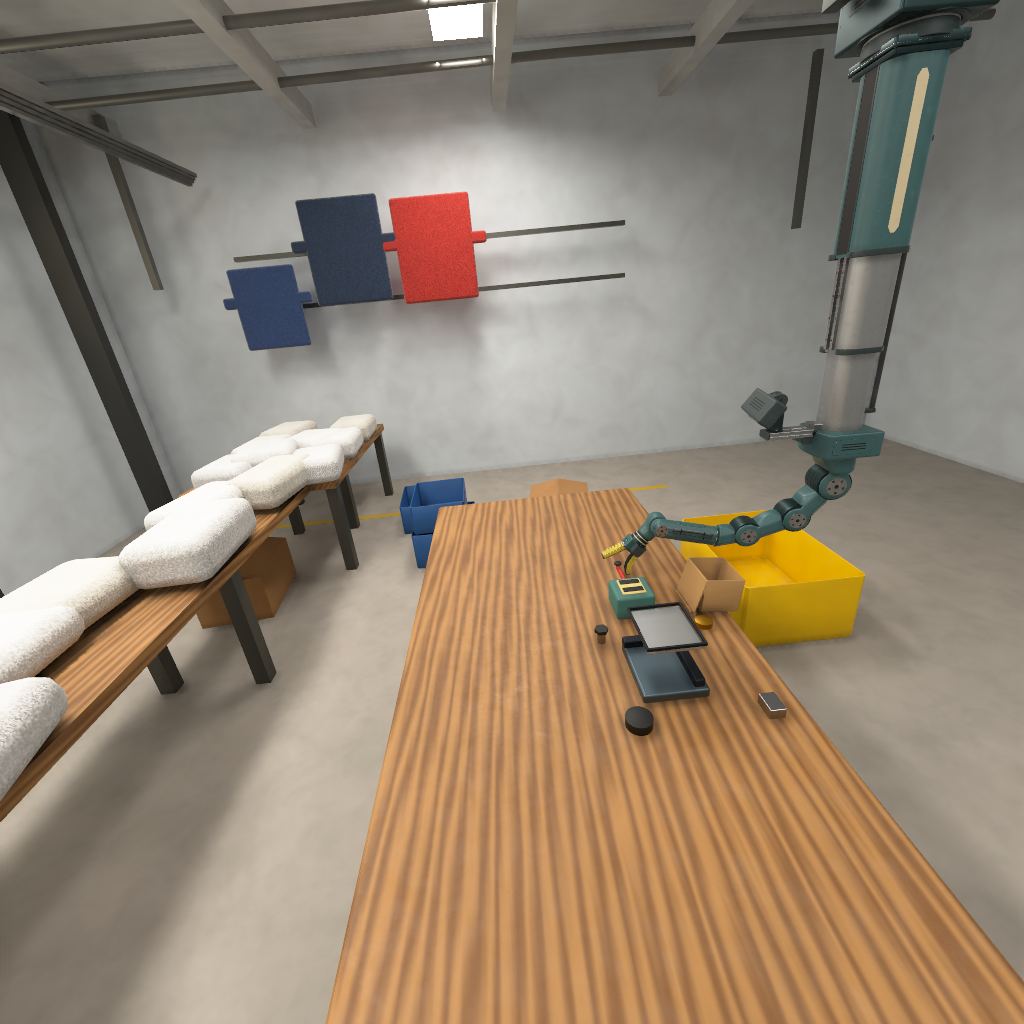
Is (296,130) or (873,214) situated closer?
(873,214)

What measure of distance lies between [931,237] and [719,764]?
603.3cm

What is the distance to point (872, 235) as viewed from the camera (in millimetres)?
1250

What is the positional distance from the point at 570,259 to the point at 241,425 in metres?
3.999

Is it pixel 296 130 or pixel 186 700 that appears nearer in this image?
pixel 186 700

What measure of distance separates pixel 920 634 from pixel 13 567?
607.5cm

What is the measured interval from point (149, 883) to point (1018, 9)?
25.382ft

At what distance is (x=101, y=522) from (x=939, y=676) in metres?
6.318

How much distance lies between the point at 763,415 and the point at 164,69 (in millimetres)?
5797

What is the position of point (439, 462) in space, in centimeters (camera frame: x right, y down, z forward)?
(-85.8, -58.6, 563.5)

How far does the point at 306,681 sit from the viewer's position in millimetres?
2606

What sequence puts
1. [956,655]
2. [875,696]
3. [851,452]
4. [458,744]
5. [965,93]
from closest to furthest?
[458,744] → [851,452] → [875,696] → [956,655] → [965,93]

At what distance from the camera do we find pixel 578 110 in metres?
4.388

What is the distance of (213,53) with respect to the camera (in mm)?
3937

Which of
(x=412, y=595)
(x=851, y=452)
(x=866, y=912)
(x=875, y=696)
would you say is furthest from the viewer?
(x=412, y=595)

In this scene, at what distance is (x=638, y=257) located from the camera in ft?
16.057

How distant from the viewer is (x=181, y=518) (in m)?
2.310

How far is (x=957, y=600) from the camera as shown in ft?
8.981

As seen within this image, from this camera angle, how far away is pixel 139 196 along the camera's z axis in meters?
4.460

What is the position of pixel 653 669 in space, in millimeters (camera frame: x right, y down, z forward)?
(398, 443, 1338)

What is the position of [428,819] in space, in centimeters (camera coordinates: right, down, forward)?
(-18.1, 66.6, 103.1)

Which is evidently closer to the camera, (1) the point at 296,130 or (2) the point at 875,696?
(2) the point at 875,696

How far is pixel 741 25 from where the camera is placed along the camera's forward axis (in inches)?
165.88
